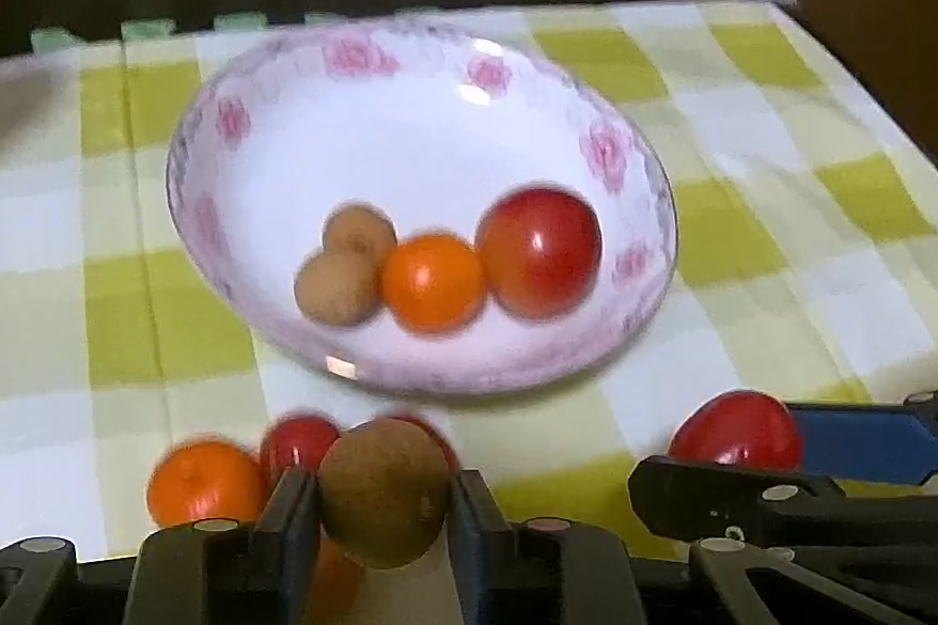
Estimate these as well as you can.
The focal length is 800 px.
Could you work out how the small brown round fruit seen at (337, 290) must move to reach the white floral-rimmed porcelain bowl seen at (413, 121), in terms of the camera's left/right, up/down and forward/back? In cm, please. Right 2.6 cm, up 7.2 cm and forward 8.2 cm.
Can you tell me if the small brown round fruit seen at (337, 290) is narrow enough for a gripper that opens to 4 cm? Yes.
